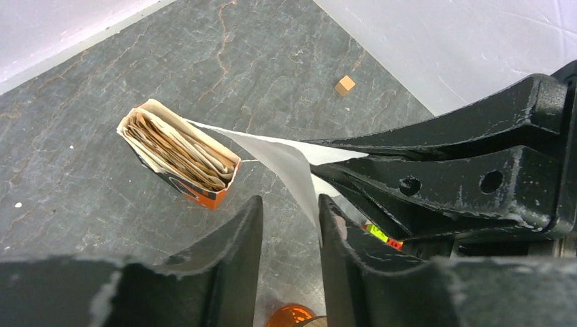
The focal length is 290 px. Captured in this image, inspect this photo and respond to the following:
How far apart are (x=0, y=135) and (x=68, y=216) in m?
0.151

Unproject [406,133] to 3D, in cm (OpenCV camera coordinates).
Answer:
(5.1, -1.4, 13.3)

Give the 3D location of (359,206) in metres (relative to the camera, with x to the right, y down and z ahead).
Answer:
(0.039, 0.025, 0.175)

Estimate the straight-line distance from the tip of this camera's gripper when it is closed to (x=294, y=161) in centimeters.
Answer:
2.0

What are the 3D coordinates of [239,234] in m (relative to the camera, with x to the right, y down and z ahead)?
(-0.017, 0.023, 0.095)

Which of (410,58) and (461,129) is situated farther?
(410,58)

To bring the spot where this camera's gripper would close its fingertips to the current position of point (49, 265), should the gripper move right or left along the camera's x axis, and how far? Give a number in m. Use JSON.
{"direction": "left", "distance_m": 0.026}

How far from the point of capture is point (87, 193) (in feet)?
1.368

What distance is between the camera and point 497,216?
8.6 cm

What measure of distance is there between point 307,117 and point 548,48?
0.399m

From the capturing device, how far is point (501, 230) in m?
0.093

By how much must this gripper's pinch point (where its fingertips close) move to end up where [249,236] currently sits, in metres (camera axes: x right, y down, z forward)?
(-0.015, 0.009, -0.036)

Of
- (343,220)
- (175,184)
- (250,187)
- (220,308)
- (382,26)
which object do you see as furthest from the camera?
(382,26)

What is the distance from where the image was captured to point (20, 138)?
41.5cm

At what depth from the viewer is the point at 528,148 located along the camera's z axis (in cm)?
8.5

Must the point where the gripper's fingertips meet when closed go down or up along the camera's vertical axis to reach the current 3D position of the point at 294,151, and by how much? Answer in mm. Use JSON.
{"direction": "up", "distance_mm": 25}

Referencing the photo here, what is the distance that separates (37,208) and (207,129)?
10.03 inches

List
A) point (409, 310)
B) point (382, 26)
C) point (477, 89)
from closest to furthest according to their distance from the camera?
point (409, 310)
point (477, 89)
point (382, 26)

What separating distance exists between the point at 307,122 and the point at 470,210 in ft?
1.519

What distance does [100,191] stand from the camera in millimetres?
422

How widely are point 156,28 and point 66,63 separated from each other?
15.5 centimetres

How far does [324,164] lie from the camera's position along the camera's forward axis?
15.8 centimetres

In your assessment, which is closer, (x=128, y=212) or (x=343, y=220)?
(x=343, y=220)

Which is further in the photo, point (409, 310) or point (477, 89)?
point (477, 89)

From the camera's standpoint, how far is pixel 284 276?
0.455m

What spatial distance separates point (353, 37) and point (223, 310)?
664mm

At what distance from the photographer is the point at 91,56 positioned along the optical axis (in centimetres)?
47.6
